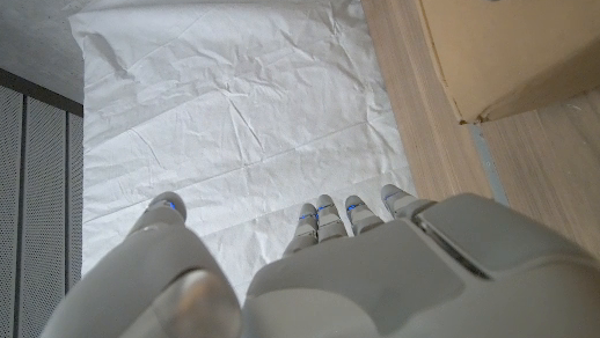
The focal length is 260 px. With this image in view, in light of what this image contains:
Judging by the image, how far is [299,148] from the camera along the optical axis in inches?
22.94

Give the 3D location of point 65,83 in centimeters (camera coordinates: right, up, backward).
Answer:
(-121.5, 40.4, -127.8)

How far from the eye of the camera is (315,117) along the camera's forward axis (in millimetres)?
588

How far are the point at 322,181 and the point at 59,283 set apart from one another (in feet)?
4.556

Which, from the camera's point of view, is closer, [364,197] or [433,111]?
[433,111]

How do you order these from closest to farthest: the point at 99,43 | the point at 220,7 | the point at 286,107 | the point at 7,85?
the point at 286,107, the point at 220,7, the point at 99,43, the point at 7,85

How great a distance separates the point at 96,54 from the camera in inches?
30.15

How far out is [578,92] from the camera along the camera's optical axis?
0.148 m

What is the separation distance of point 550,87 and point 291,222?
46.7cm

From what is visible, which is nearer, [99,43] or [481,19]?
[481,19]

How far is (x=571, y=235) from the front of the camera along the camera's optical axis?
182mm

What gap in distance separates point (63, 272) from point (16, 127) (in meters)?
0.649

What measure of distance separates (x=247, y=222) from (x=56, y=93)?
4.882ft

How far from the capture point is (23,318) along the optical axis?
982 millimetres

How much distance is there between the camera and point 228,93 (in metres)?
0.633

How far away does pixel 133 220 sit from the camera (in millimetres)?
625

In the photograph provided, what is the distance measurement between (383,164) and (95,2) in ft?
3.265

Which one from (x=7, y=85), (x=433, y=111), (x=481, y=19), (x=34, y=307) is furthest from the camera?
(x=7, y=85)

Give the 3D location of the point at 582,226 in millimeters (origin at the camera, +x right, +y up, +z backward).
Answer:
(179, -34, -172)

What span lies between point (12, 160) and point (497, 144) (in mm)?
1664

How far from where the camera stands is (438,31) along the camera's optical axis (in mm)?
166

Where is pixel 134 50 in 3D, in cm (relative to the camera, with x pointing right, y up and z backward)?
(-49.2, 32.4, -74.7)

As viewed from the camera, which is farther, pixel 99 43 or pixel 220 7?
pixel 99 43
